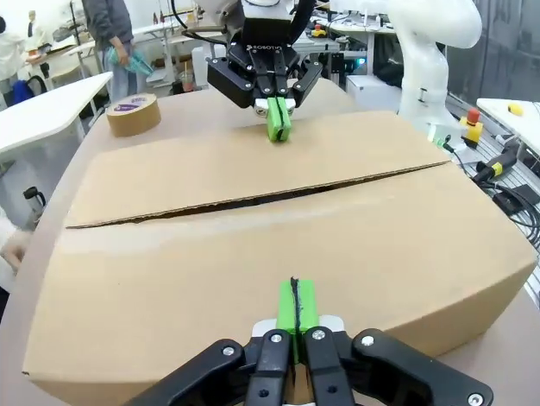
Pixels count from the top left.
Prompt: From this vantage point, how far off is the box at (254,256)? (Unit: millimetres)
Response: 188

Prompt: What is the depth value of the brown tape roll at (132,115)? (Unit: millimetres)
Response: 552

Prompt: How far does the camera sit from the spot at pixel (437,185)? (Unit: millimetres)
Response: 231

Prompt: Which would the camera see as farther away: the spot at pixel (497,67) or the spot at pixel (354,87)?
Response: spot at pixel (497,67)

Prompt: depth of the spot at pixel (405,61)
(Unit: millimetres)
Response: 628

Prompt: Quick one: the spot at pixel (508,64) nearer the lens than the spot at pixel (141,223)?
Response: No

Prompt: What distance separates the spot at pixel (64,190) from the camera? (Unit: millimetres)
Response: 445

